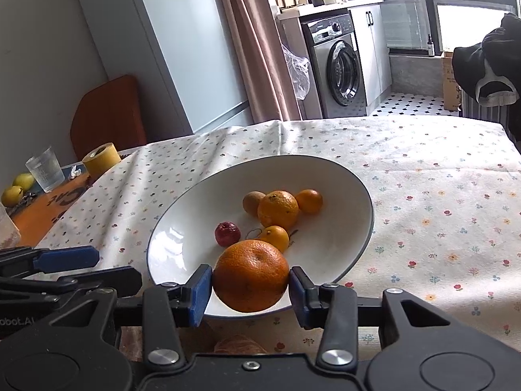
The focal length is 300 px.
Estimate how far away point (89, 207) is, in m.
0.467
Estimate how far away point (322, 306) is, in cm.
9.4
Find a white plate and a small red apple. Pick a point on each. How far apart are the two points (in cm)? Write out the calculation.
White plate: pixel (345, 185), depth ~ 27.1 cm
Small red apple: pixel (227, 233), depth ~ 27.1 cm
Offset across the image ~ 12.0 cm
Depth offset = 27.1 - 27.1 = 0.0 cm
Straight-line distance = sqrt(offset across the image**2 + depth offset**2) = sqrt(12.0**2 + 0.0**2) = 12.0 cm
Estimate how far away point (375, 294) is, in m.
0.203
